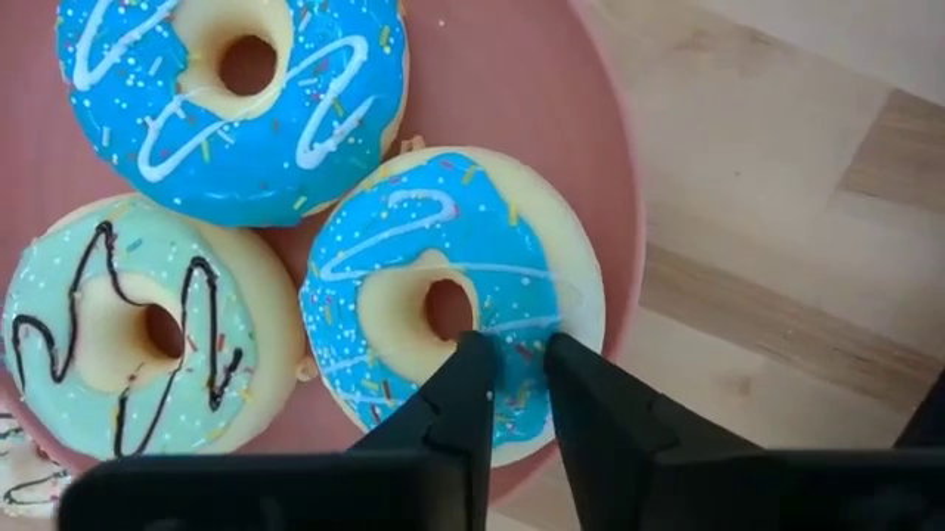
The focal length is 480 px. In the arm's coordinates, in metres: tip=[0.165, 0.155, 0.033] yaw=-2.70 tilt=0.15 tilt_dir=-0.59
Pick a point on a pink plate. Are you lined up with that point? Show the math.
Pink plate: at (582, 162)
Going straight down, the gripper lands at: (520, 349)
Offset right in the picture ≈ 0.016 m
Offset up in the picture ≈ 0.041 m
Picture right, in the arm's axes = (cos(yaw), sin(yaw)) = (cos(-2.70), sin(-2.70)) = (-0.904, -0.427)
Picture up, in the arm's axes = (-sin(yaw), cos(yaw)) = (0.427, -0.904)
Move = offset right · picture right + offset up · picture up = 0.016 · (-0.904, -0.427) + 0.041 · (0.427, -0.904) = (0.003, -0.044) m
New position = tip + move = (0.165, 0.155) + (0.003, -0.044) = (0.168, 0.111) m
Length of the move = √(0.003² + (-0.044)²) = 0.044 m
Lined up (within 0.02 m)? 0.044 ≥ 0.02, so no
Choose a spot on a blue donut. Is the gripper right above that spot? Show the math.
Blue donut: at (442, 301)
Going straight down, the gripper lands at: (520, 349)
Offset right in the picture ≈ -0.021 m
Offset up in the picture ≈ 0.005 m
Picture right, in the arm's axes = (cos(yaw), sin(yaw)) = (cos(-2.70), sin(-2.70)) = (-0.904, -0.427)
Picture up, in the arm's axes = (-sin(yaw), cos(yaw)) = (0.427, -0.904)
Move = offset right · picture right + offset up · picture up = -0.021 · (-0.904, -0.427) + 0.005 · (0.427, -0.904) = (0.021, 0.004) m
New position = tip + move = (0.165, 0.155) + (0.021, 0.004) = (0.186, 0.159) m
Length of the move = √(0.021² + 0.004²) = 0.021 m
Lined up (within 0.02 m)? 0.021 ≥ 0.02, so no
